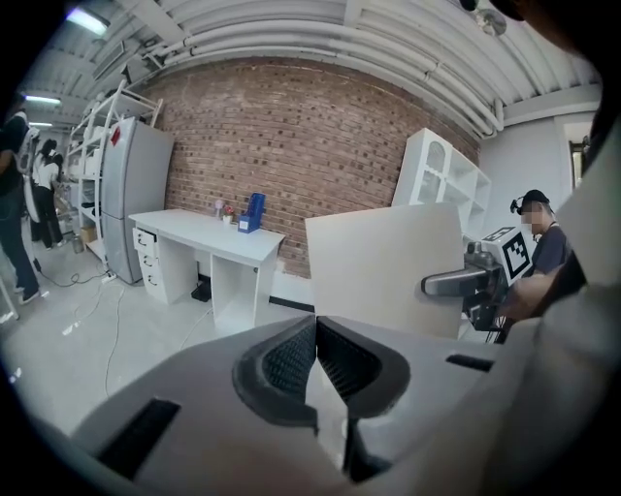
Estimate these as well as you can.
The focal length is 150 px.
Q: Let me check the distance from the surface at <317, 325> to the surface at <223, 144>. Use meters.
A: I get 1.618 meters.
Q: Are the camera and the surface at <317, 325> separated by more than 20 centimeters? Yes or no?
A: No.
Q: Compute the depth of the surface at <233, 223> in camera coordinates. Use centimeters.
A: It's about 123.4 centimeters away.
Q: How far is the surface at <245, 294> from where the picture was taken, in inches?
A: The depth is 52.3 inches.
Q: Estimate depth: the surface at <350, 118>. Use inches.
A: It's about 40.0 inches away.
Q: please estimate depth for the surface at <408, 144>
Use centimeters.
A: It's 99.5 centimeters away.
